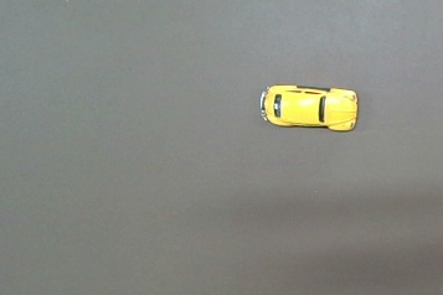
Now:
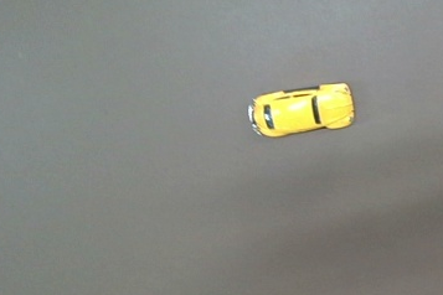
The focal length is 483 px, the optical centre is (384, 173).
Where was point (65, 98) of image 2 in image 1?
[95, 48]
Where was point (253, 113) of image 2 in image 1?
[264, 99]
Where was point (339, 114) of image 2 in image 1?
[342, 118]
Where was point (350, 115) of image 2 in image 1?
[352, 121]
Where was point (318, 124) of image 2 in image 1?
[321, 123]
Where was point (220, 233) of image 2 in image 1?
[207, 204]
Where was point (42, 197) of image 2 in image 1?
[50, 134]
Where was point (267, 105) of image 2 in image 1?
[278, 95]
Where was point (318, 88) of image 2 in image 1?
[328, 90]
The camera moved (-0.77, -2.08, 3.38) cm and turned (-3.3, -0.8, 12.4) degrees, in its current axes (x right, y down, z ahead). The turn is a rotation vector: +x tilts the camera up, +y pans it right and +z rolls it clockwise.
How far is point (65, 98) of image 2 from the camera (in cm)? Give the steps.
In image 1: (95, 48)
Lens distortion: too large to triangulate
Estimated depth: about 51.2 cm
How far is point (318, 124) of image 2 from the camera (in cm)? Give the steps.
In image 1: (321, 123)
Lens distortion: small
Corrected for the turn = (321, 123) rotated by (3.3, 0.8, -12.4) degrees = (315, 109)
Parallax in y = 109 - 124 = -15 px
Pixels from centre = 109 - 173 = -64 px
Depth = (focal length * move down - pixels from centre * move ahead) / parallax = (483 * (-2.08) - (-64) * 3.38) / (-15) = (-1004.64 - (-216.32)) / (-15) = -788.32 / (-15) = 52.6 cm
